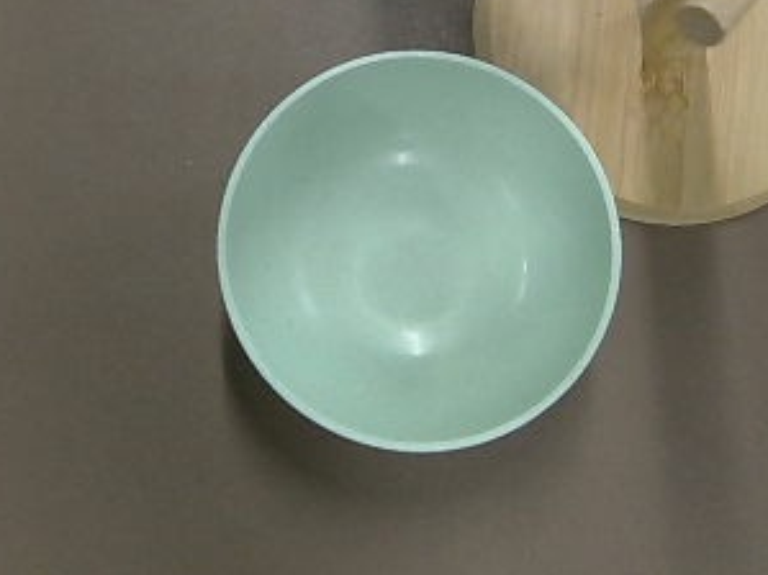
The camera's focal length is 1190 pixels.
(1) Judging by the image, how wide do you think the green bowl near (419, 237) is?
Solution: 5 inches
